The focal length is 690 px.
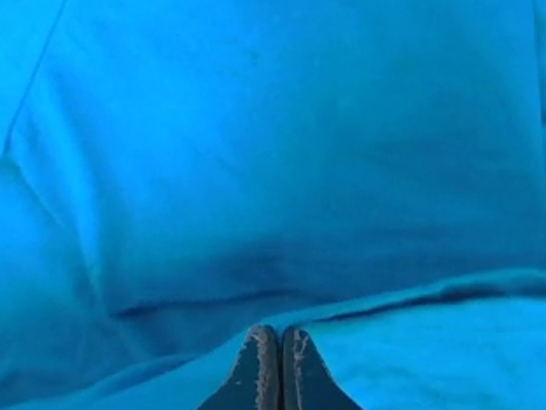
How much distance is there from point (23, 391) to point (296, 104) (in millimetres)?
177

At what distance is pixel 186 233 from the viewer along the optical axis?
0.817ft

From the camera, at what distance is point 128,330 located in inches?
10.58

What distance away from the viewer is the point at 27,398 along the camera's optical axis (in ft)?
0.97

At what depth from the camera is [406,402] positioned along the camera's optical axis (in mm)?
217

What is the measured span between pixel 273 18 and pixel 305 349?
0.409 ft

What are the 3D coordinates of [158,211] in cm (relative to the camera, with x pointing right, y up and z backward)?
(-4.1, -0.3, -24.9)

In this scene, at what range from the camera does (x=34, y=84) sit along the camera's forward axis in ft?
0.80

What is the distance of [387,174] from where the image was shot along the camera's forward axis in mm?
224

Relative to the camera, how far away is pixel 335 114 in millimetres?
224

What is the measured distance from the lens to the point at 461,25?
0.670ft

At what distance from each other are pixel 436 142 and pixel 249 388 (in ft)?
0.44

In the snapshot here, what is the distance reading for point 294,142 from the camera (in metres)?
0.23

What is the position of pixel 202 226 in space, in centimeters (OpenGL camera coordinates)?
(-2.5, -0.8, -24.7)

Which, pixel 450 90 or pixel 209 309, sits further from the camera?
pixel 209 309

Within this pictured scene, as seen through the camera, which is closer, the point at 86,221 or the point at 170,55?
the point at 170,55

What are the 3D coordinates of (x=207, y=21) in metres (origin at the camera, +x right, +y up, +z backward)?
(-0.021, 0.058, -0.224)

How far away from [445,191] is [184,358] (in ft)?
0.37

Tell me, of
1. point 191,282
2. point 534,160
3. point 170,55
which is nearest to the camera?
point 534,160

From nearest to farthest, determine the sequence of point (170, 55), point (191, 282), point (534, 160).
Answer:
1. point (534, 160)
2. point (170, 55)
3. point (191, 282)

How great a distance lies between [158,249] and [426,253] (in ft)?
0.32

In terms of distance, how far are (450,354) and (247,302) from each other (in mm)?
76

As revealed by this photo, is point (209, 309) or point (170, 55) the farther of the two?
point (209, 309)
